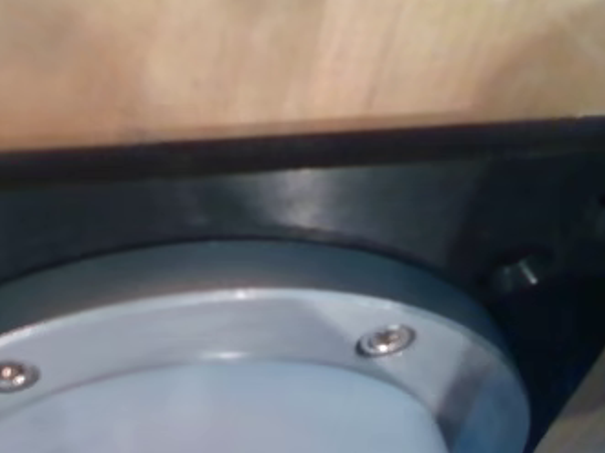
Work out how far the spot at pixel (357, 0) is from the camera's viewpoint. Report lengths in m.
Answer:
0.124
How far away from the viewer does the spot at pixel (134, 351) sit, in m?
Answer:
0.142
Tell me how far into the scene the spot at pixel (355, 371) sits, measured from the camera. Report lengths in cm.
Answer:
15.6
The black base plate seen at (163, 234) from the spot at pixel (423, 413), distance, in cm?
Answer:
5.1
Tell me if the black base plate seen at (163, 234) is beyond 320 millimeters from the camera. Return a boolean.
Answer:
false
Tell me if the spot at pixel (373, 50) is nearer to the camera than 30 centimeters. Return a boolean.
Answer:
true
